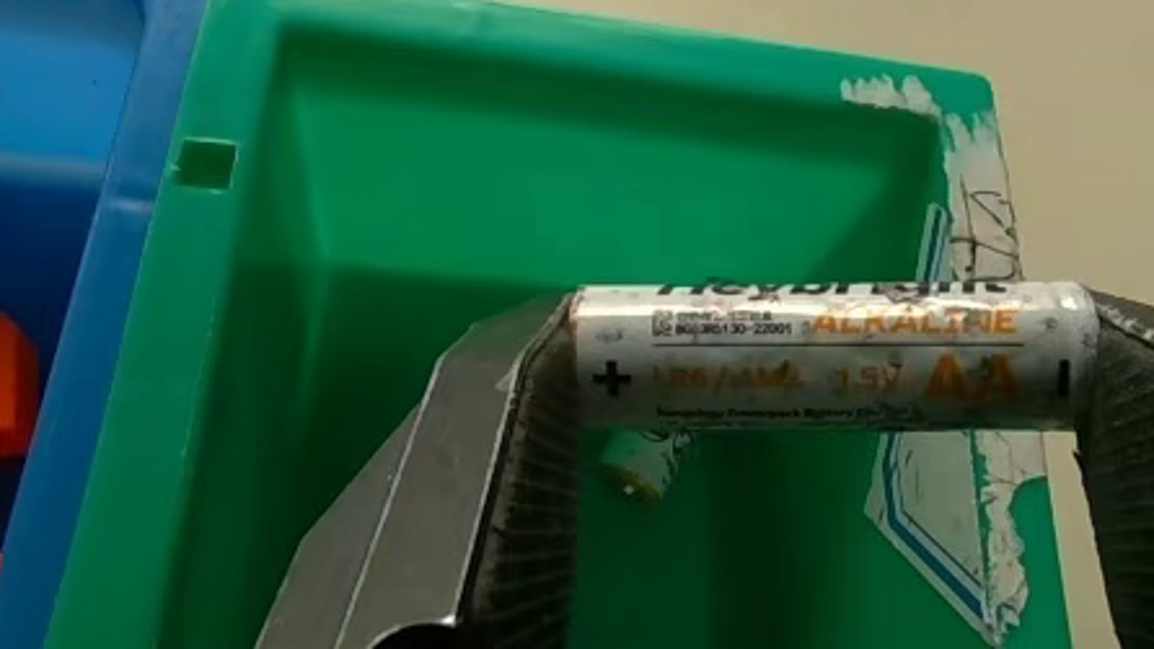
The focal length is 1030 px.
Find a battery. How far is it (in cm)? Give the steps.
Position in the image: (837, 358)
Edge pixels: (834, 285), (834, 425)
Size in pixels = 425 - 285 = 140 px
Real size ≈ 1.3 cm
Depth = focal length · real size / size in pixels = 1030 · 1.3 / 140 = 9.6 cm
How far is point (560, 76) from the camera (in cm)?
14.9
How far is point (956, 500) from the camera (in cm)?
14.3
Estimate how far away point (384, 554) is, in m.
0.062
